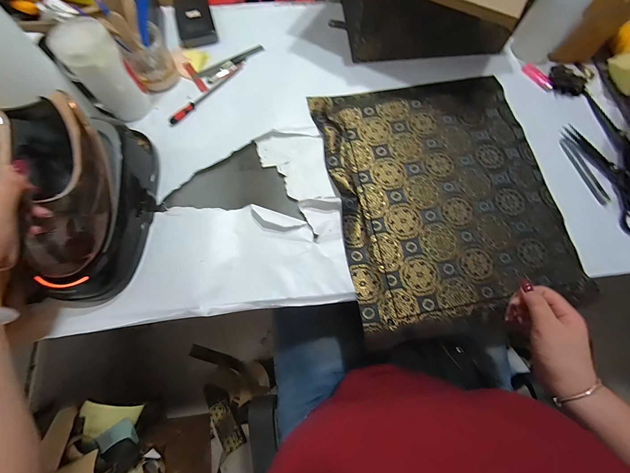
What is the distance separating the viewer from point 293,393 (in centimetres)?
55.7

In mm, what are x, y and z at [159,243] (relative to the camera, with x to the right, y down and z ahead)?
(-259, 12, 473)

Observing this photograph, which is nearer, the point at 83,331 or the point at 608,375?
the point at 83,331

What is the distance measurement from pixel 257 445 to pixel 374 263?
426mm

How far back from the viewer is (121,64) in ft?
1.586

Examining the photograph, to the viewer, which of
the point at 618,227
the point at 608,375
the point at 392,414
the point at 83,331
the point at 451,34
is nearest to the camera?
the point at 392,414

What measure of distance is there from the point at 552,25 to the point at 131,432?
4.232 ft

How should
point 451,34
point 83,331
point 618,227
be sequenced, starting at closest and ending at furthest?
point 83,331
point 618,227
point 451,34

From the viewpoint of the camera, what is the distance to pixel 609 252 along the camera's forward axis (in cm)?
49.1

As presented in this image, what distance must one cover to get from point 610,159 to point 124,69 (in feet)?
2.949

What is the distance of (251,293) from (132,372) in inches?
30.51

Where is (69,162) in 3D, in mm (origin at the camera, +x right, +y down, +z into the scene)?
(-333, -101, 384)

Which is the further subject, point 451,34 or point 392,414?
point 451,34

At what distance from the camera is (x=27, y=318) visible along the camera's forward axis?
0.428 m

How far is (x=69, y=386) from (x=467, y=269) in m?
1.044

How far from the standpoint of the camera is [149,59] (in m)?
0.538

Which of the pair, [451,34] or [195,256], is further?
[451,34]

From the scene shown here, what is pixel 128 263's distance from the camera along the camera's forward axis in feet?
1.499

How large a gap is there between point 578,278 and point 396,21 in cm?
55.7

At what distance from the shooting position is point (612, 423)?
30.3cm

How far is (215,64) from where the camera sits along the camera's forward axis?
1.990 ft

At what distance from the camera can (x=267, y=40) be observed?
633 millimetres

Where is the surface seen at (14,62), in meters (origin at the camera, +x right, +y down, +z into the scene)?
(-0.417, -0.241, 0.393)
